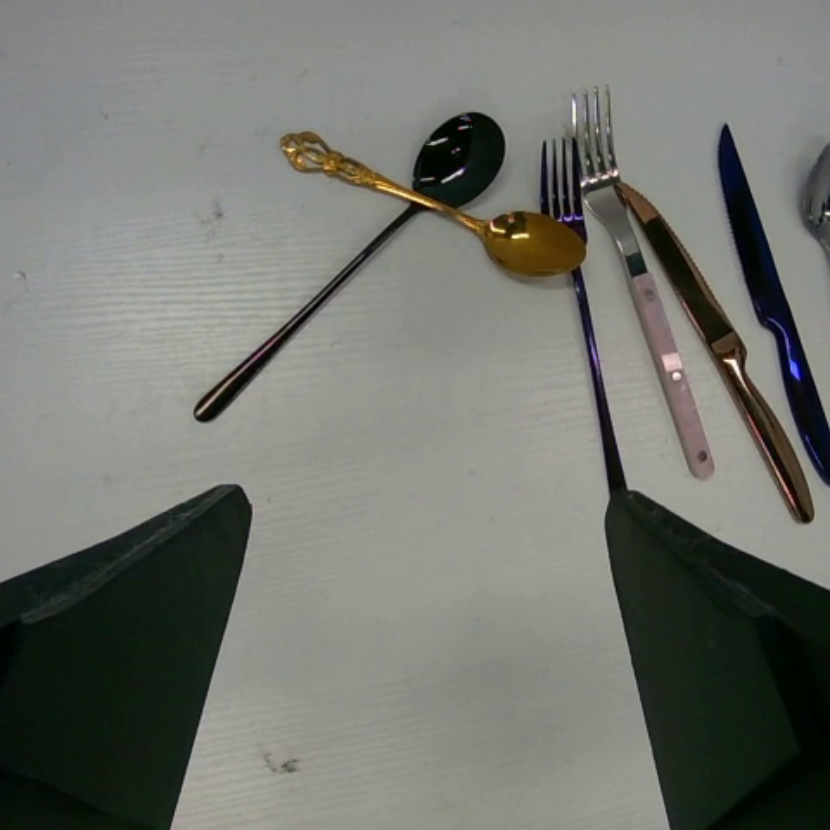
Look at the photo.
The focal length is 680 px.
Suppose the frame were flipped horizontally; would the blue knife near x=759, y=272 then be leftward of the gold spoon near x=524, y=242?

yes

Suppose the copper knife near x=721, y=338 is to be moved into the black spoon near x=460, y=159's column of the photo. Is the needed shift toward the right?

no

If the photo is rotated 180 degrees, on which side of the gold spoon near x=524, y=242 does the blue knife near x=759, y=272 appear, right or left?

left

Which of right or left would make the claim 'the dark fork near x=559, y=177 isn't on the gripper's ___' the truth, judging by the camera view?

left

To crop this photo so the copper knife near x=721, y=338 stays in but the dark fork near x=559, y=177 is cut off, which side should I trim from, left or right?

left

